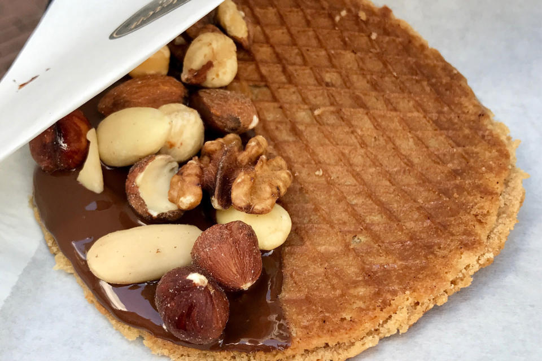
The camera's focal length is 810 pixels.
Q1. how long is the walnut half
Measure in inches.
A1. 1.0

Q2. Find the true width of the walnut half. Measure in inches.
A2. 0.6

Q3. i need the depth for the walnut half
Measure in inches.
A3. 6.6

